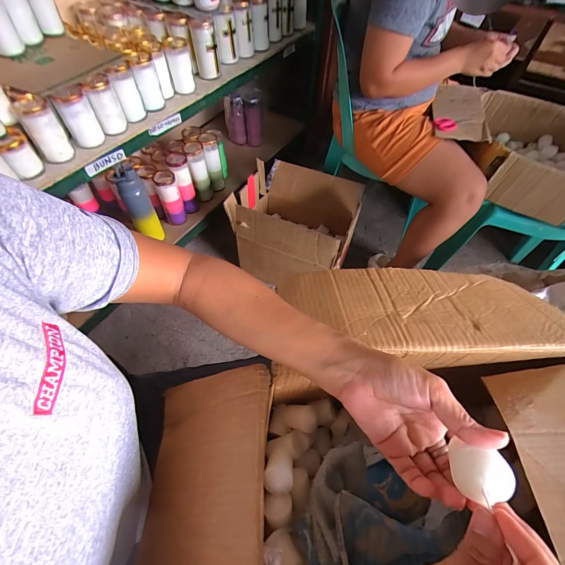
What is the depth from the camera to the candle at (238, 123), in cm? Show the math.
Edge pixels: (234, 96), (239, 145)
Real size parallel to the image plane ≈ 23.4 cm
Size in pixels = √((239 − 234)² + (145 − 96)²) = 49 px
Focal length ≈ 310 px
Distance = focal length × real size ÷ size in pixels = 310 × 23.4 ÷ 49 = 148.0 cm
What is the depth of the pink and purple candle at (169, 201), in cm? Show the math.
Edge pixels: (160, 170), (179, 225)
Real size parallel to the image plane ≈ 21.1 cm
Size in pixels = √((179 − 160)² + (225 − 170)²) = 58 px
Distance = focal length × real size ÷ size in pixels = 310 × 21.1 ÷ 58 = 112.8 cm
